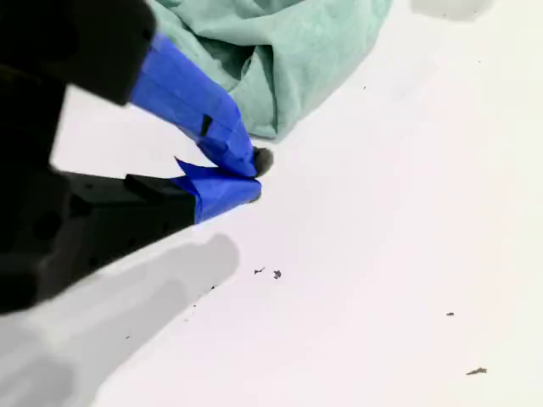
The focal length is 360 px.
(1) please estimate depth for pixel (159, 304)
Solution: By my estimate, pixel (159, 304) is 14.1 cm from the camera.
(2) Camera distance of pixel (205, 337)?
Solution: From the lens, pixel (205, 337) is about 13.7 cm away.
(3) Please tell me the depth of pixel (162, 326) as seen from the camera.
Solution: The range from the camera to pixel (162, 326) is 13.8 cm.
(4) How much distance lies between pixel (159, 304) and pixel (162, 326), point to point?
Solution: The vector from pixel (159, 304) to pixel (162, 326) has a length of 0.8 cm.
